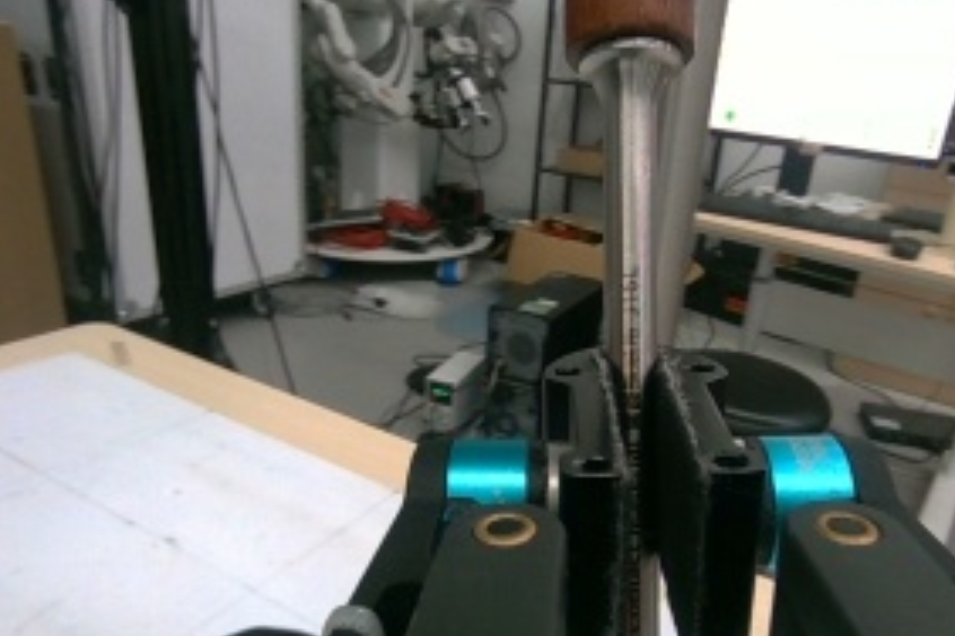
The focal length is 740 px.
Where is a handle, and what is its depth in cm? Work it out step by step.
Position in the image: (607, 21)
Edges: (567, 23), (692, 23)
Span in the image = 692 - 567 = 125 px
Physical span ≈ 1.9 cm
Depth = focal length × physical span / span in the image = 740 × 1.9 / 125 = 11.2 cm
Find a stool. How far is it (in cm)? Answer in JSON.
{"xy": [777, 407], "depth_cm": 120.6}
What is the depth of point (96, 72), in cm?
135.2
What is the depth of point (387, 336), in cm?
245.4
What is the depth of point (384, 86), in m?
2.753
